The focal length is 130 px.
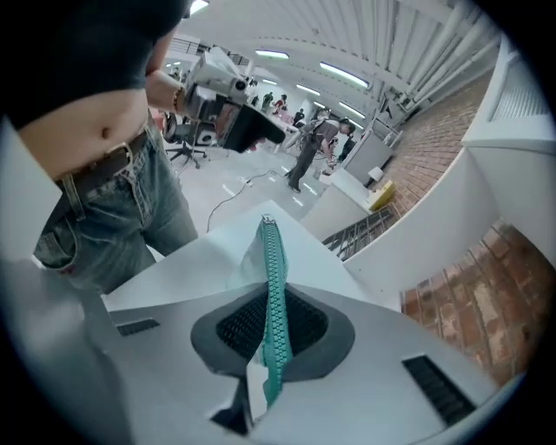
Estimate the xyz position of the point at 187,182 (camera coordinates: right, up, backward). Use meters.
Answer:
(-1.060, 0.416, -1.305)

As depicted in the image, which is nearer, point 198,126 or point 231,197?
point 198,126

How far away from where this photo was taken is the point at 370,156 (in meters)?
1.736

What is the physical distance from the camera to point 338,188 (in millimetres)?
1106

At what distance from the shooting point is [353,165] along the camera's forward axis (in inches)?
75.65

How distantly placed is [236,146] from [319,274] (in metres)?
0.388

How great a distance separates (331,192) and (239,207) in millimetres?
973

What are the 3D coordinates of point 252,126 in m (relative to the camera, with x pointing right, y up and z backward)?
(-0.045, 0.157, -0.193)

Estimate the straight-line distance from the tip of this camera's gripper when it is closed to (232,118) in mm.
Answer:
251

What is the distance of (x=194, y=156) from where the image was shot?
1649 mm

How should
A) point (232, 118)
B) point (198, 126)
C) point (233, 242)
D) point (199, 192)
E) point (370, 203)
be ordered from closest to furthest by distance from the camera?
point (198, 126)
point (232, 118)
point (233, 242)
point (370, 203)
point (199, 192)

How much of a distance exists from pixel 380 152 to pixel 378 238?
2.170 m

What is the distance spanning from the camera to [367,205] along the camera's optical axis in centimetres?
112.8

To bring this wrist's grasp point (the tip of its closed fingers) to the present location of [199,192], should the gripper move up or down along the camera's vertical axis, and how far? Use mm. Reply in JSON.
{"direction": "up", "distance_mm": 345}

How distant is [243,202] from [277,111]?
2727 mm

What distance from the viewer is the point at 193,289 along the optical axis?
0.699 ft

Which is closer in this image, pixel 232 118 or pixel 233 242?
pixel 232 118

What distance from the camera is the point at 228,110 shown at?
6.99 inches

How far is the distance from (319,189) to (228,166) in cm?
174.5

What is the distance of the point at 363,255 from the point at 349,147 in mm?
4551

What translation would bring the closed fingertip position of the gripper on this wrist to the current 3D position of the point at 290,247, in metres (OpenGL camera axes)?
(0.042, -0.031, -0.275)

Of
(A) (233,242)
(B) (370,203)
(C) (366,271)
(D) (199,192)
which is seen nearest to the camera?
(A) (233,242)

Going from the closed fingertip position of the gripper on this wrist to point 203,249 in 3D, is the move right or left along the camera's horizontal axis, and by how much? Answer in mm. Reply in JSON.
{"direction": "left", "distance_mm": 168}

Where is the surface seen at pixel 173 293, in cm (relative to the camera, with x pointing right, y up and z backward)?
(-20.3, -14.3, -19.1)

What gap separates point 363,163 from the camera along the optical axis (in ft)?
6.004

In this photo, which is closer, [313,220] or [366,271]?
[366,271]

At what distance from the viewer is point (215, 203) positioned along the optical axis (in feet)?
4.281
